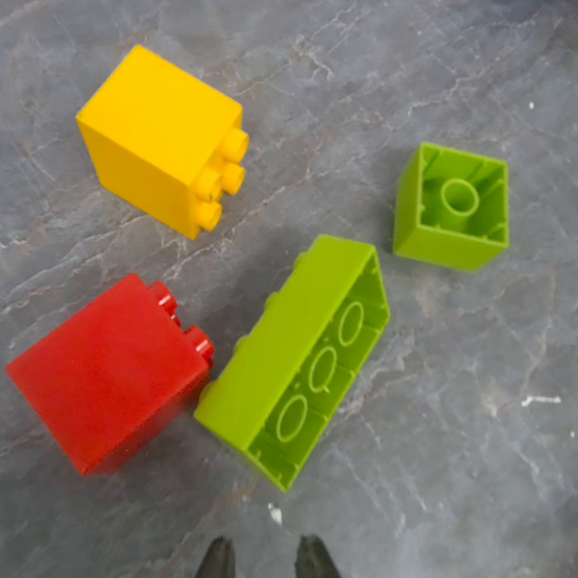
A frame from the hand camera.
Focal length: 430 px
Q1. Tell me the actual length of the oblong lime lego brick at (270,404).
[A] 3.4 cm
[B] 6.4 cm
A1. [B] 6.4 cm

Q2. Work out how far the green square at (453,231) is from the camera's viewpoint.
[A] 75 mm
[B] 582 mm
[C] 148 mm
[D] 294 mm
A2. [C] 148 mm

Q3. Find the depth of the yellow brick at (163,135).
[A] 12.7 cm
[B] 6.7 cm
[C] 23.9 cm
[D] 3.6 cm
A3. [A] 12.7 cm

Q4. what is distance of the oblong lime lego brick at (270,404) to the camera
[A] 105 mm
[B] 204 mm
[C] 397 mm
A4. [A] 105 mm

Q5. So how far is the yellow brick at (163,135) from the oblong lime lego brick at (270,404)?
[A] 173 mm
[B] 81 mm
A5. [B] 81 mm

